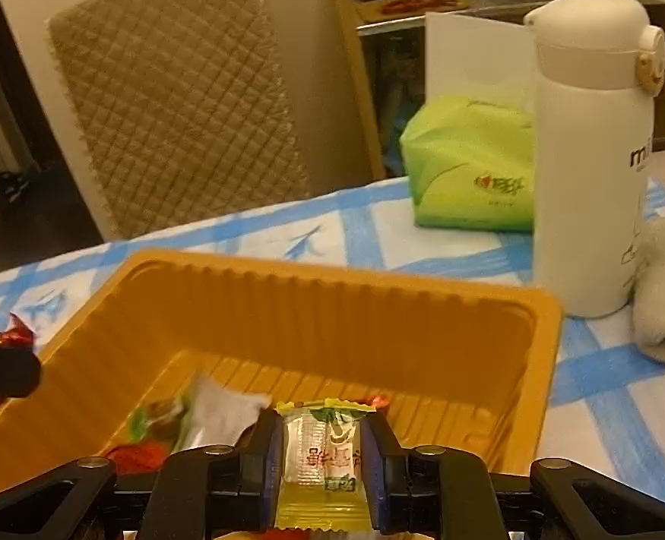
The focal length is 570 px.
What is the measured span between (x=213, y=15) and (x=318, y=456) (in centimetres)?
99.8

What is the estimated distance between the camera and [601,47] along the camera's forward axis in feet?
0.750

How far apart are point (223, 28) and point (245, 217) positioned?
623 mm

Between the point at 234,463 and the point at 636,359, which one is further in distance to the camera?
the point at 636,359

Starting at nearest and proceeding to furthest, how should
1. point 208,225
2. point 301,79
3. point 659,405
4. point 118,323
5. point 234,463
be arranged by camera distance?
point 234,463 → point 659,405 → point 118,323 → point 208,225 → point 301,79

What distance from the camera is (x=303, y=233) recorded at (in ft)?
1.526

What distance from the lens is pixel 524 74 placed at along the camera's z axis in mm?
361

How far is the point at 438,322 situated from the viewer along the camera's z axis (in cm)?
28.1

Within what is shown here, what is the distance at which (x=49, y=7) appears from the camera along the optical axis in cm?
107.5

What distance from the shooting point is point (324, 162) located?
1.352 meters

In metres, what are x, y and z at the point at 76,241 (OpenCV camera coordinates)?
(-1.054, -0.122, 2.178)

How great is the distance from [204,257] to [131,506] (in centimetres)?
27.4

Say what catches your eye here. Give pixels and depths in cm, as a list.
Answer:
- yellow-green sweet (323, 471): 12.2 cm

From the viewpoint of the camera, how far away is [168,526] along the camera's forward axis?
2.68 inches

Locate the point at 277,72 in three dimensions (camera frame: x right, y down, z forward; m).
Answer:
(-0.102, -0.368, 1.010)

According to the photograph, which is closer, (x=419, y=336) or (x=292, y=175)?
(x=419, y=336)

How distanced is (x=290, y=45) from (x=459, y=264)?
0.939 meters

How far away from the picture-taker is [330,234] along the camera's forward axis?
454 mm
